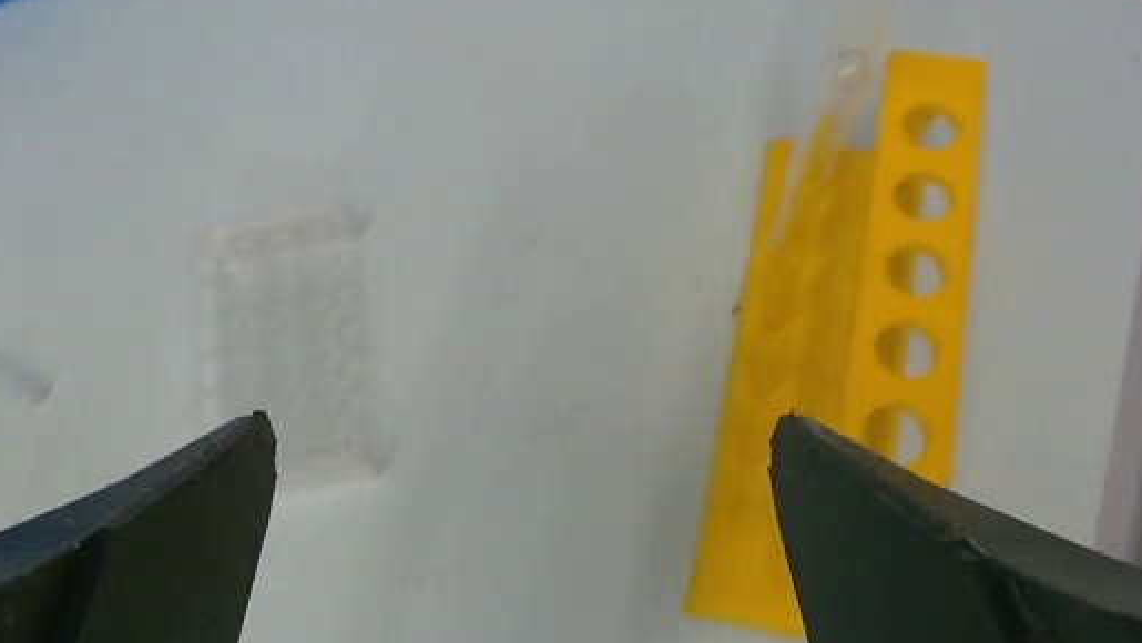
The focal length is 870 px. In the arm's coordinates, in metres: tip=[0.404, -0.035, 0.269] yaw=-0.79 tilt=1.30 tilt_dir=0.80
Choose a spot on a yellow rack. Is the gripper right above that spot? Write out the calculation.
Yellow rack: at (850, 353)
Spot straight below the gripper: (582, 598)
Gap right in the image ≈ 0.102 m
Gap up in the image ≈ 0.072 m
Image right, in the arm's axes = (cos(yaw), sin(yaw)) = (cos(-0.79), sin(-0.79)) = (0.704, -0.710)
Image up, in the arm's axes = (-sin(yaw), cos(yaw)) = (0.710, 0.704)
Move = gap right × image right + gap up × image up = 0.102 × (0.704, -0.710) + 0.072 × (0.710, 0.704) = (0.123, -0.022) m
Target = tip + move = (0.404, -0.035) + (0.123, -0.022) = (0.527, -0.057) m
Length of the move = √(0.123² + (-0.022)²) = 0.125 m
Lined up (within 0.02 m)? 0.125 ≥ 0.02, so no
